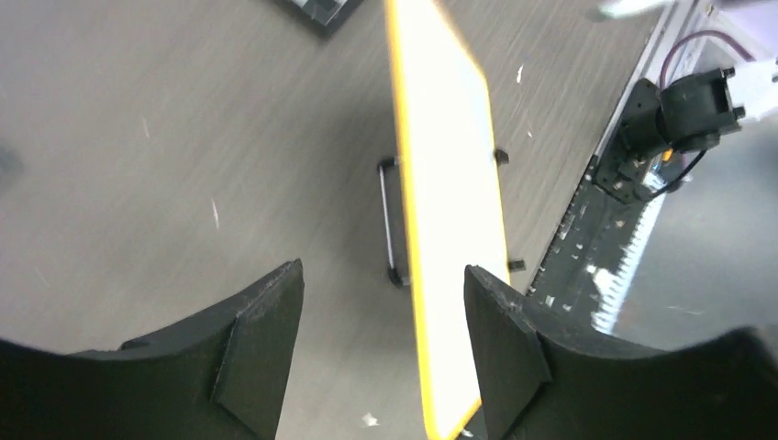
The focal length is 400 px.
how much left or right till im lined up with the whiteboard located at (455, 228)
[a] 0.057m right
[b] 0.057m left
a
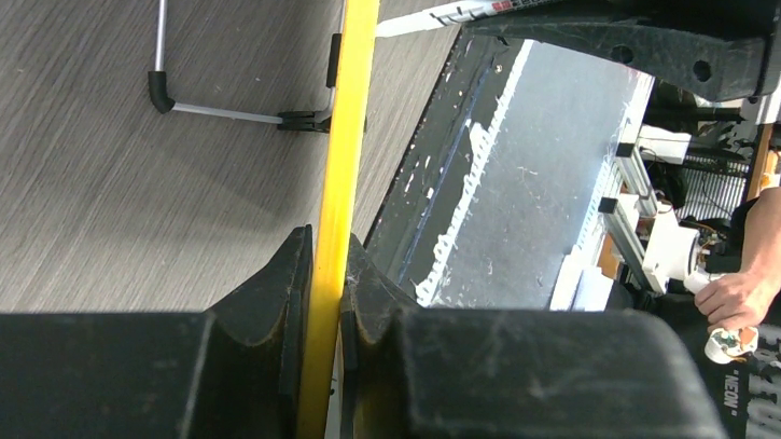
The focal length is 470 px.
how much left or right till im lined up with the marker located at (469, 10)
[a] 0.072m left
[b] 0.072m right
b
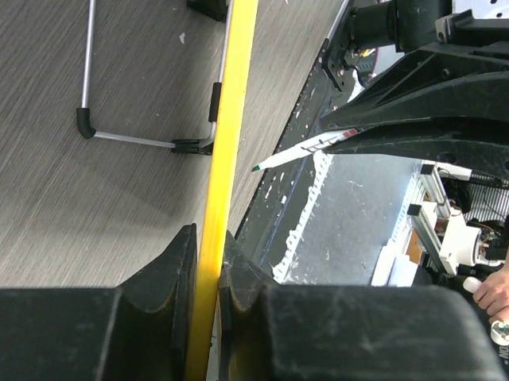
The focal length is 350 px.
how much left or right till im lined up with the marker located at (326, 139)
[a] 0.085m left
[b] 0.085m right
b
